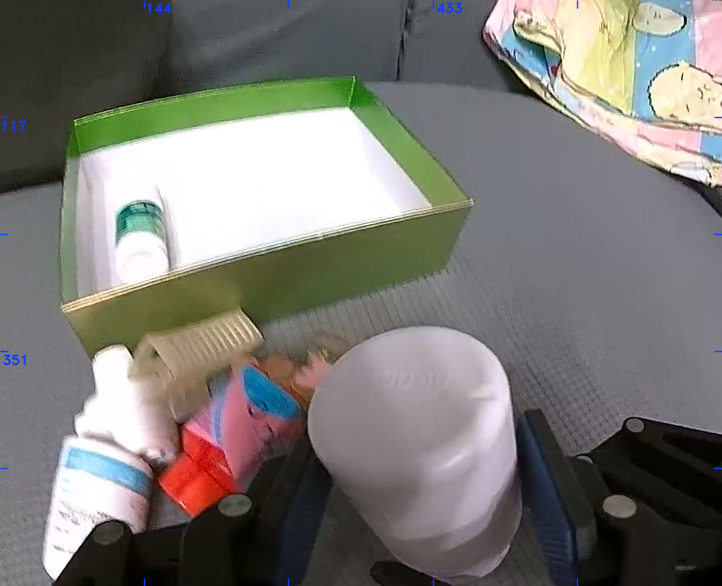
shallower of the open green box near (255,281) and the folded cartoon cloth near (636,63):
The open green box
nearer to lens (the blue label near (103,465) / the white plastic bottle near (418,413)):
The white plastic bottle
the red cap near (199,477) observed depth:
18.2 cm
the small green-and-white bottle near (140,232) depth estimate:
26.9 cm
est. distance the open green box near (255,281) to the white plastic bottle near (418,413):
18.0 cm
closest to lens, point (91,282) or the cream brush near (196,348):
The cream brush near (196,348)
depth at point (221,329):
23.8 cm
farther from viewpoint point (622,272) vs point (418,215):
Point (622,272)
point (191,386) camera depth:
20.9 cm
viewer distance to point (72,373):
23.6 cm
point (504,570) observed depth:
19.8 cm
